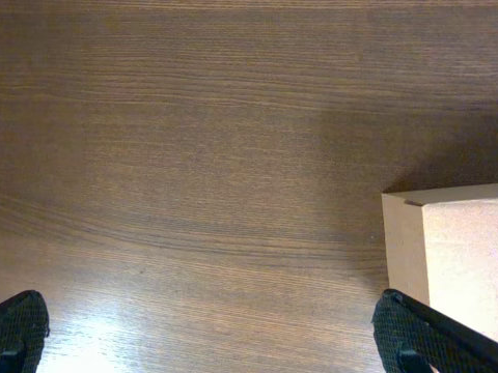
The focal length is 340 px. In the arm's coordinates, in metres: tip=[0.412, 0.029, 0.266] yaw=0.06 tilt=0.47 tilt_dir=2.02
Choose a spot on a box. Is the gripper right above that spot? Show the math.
Box: at (466, 231)
Spot straight below the gripper: (262, 213)
Offset right in the picture ≈ 0.149 m
Offset up in the picture ≈ 0.001 m
Picture right, in the arm's axes = (cos(yaw), sin(yaw)) = (cos(0.06), sin(0.06)) = (0.998, 0.060)
Picture up, in the arm's axes = (-sin(yaw), cos(yaw)) = (-0.060, 0.998)
Move = offset right * picture right + offset up * picture up = 0.149 * (0.998, 0.060) + 0.001 * (-0.060, 0.998) = (0.149, 0.010) m
Target = tip + move = (0.412, 0.029) + (0.149, 0.010) = (0.561, 0.039) m
Distance to move = sqrt(0.149^2 + 0.010^2) = 0.149 m
Lined up (within 0.02 m)? 0.149 >= 0.02, so no
